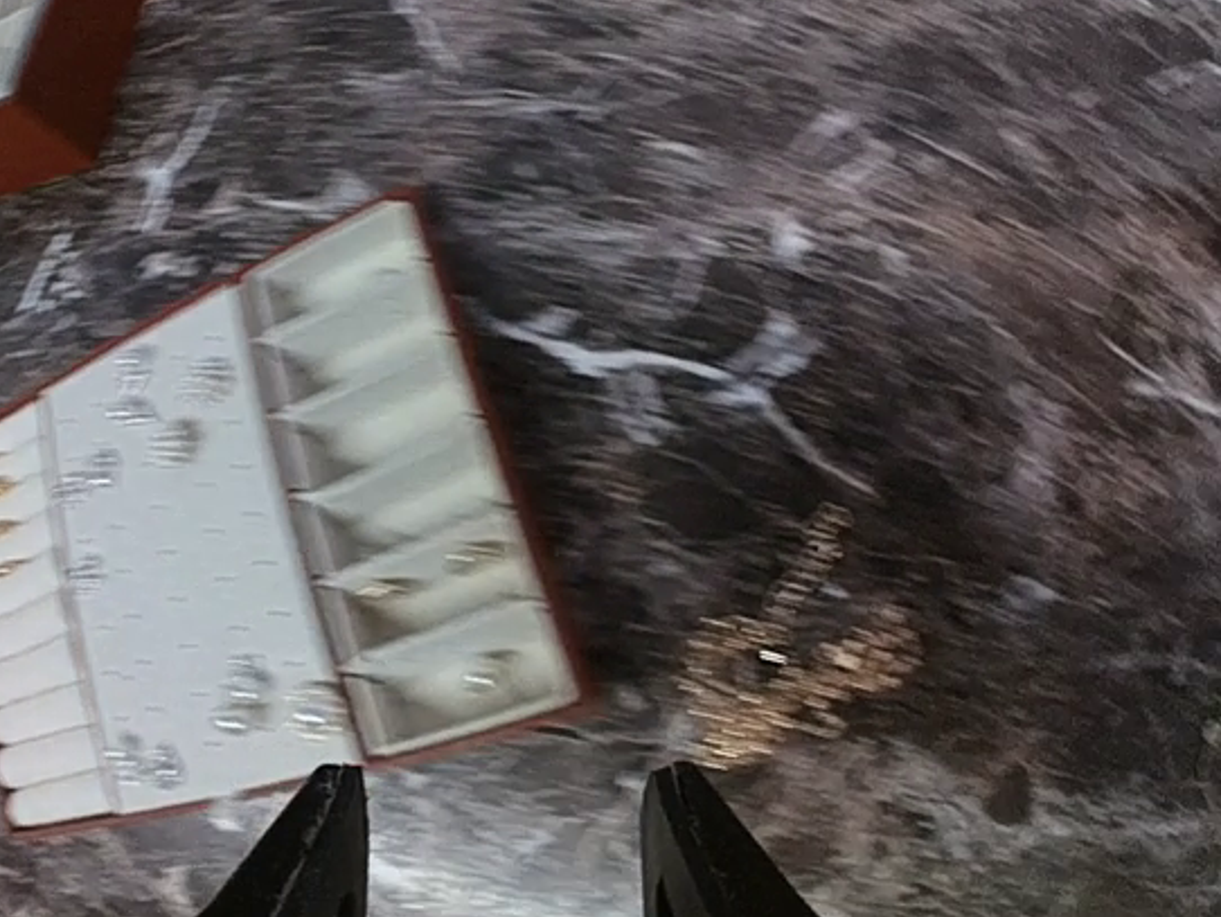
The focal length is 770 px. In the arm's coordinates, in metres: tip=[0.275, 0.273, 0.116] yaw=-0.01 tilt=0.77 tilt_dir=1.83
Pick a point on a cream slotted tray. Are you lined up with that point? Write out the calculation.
Cream slotted tray: pixel (248, 564)
Spot straight below the gripper: (604, 717)
Offset right in the picture ≈ -0.093 m
Offset up in the picture ≈ 0.041 m
Picture right, in the arm's axes = (cos(yaw), sin(yaw)) = (cos(-0.01), sin(-0.01)) = (1.000, -0.010)
Picture up, in the arm's axes = (-sin(yaw), cos(yaw)) = (0.010, 1.000)
Move = offset right × picture right + offset up × picture up = -0.093 × (1.000, -0.010) + 0.041 × (0.010, 1.000) = (-0.093, 0.042) m
New position = tip + move = (0.275, 0.273) + (-0.093, 0.042) = (0.182, 0.315) m
Distance to move = √((-0.093)² + 0.042²) = 0.102 m
Lined up (within 0.02 m)? 0.102 ≥ 0.02, so no
